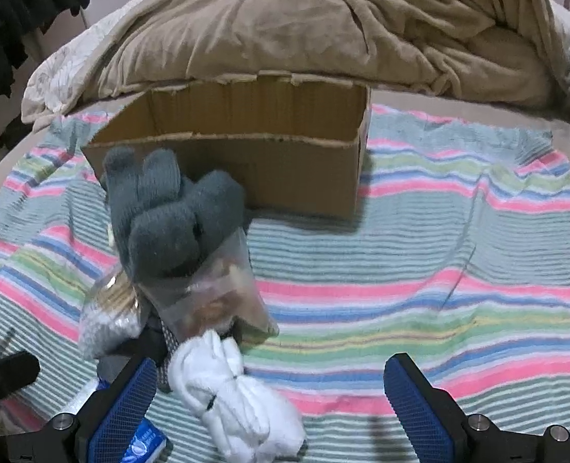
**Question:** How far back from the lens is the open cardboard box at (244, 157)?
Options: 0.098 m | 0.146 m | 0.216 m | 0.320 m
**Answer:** 0.216 m

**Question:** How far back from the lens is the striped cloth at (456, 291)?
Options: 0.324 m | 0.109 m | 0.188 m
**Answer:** 0.188 m

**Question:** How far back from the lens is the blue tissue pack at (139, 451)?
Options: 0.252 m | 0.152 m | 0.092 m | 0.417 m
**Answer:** 0.152 m

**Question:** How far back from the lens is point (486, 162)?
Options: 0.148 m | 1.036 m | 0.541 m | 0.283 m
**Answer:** 0.283 m

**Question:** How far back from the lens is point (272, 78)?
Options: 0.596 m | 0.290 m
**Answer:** 0.290 m

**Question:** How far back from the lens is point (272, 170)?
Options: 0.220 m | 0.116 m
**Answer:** 0.220 m

